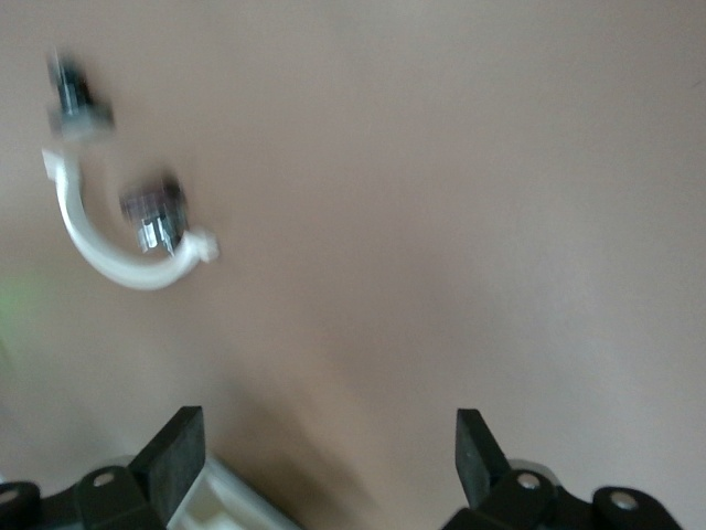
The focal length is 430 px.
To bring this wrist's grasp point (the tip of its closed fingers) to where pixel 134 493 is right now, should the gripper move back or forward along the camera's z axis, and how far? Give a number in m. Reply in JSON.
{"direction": "back", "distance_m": 0.061}

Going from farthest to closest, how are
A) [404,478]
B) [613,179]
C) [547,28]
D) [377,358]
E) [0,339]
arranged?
[0,339]
[404,478]
[377,358]
[613,179]
[547,28]

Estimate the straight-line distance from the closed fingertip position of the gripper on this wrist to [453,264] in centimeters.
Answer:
29.4

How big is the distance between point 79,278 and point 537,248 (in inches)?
20.84

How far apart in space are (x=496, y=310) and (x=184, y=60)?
1.285ft

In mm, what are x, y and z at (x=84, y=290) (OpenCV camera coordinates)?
(-340, 27, 530)

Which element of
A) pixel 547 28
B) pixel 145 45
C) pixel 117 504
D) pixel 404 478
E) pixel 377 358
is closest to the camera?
pixel 117 504

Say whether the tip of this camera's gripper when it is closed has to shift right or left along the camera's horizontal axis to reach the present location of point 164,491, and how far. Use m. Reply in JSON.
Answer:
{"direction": "left", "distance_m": 0.045}

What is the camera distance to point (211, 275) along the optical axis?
0.49 metres

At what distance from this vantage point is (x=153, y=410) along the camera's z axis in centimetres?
59.1

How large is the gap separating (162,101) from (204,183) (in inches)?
3.45

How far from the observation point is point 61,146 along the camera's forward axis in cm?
45.8

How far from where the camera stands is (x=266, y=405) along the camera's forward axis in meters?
0.55

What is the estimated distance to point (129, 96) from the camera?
1.388 feet

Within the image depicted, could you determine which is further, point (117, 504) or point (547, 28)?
point (547, 28)

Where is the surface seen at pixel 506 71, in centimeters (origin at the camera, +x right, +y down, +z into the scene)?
(12.6, -16.6, 35.5)

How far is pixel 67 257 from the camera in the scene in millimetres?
515

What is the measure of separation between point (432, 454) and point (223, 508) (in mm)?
318

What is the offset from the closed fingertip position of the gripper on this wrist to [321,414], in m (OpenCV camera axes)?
(-0.034, 0.120, 0.374)

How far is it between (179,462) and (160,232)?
37.2 cm

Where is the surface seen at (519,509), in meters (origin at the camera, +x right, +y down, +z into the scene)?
(0.036, 0.053, 0.094)

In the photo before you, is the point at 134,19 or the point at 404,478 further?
the point at 404,478

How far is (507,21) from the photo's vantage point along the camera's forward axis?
13.42 inches

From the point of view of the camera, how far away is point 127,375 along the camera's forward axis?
1.882 feet

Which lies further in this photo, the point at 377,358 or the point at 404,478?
the point at 404,478

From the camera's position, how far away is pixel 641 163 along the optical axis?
1.189 feet

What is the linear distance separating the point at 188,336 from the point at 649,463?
21.86 inches
